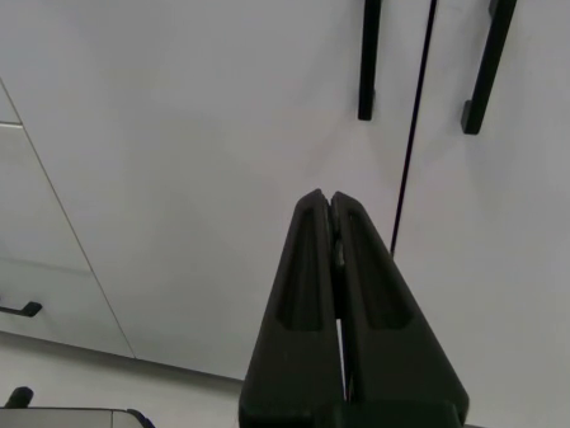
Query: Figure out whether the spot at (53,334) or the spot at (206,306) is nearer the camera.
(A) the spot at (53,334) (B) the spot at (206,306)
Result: B
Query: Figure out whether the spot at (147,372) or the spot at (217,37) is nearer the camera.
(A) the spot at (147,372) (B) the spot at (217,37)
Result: B
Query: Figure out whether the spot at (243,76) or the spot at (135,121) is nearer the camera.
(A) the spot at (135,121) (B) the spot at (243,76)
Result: B
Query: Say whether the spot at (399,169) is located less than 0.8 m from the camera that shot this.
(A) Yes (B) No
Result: A
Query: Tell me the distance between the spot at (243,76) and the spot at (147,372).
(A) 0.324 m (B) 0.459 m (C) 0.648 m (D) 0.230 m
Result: C
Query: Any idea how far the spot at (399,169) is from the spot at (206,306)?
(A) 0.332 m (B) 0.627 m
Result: A
